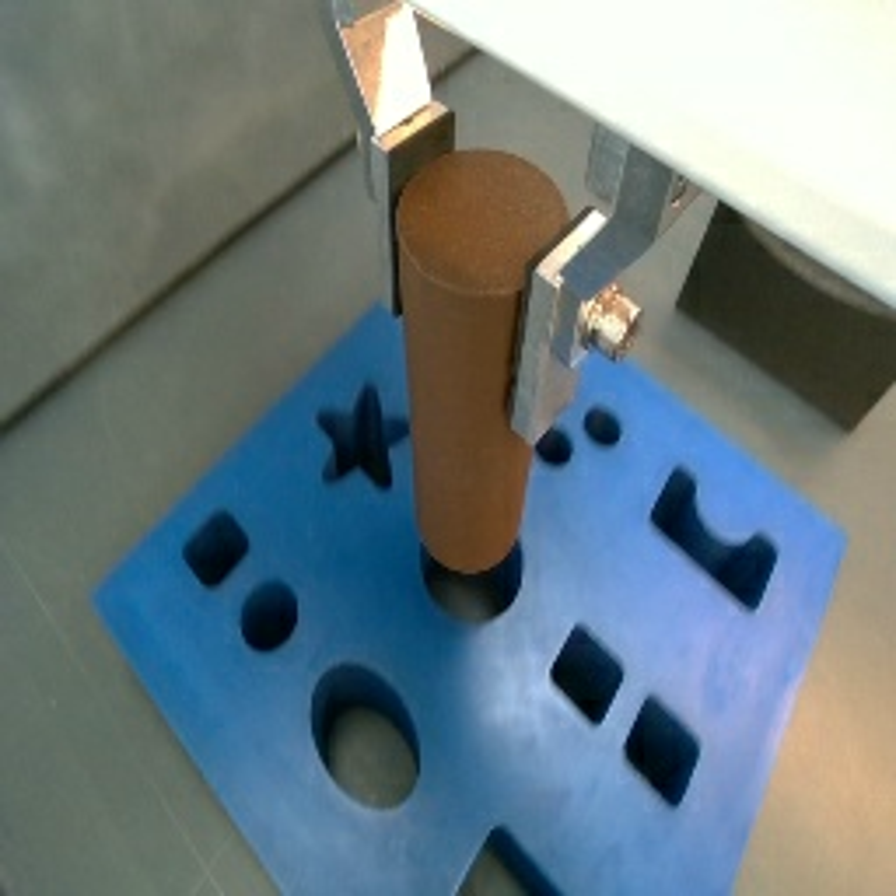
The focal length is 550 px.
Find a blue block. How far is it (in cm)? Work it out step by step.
Location: (621, 722)
Endpoints: (128, 558), (792, 698)
Span in pixels = sqrt((792 - 128)^2 + (698 - 558)^2) = 679 px
Actual span: about 26.9 cm
Depth = focal length * actual span / span in pixels = 550 * 26.9 / 679 = 21.8 cm
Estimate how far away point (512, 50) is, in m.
0.09
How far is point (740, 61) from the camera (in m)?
0.07
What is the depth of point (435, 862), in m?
0.18
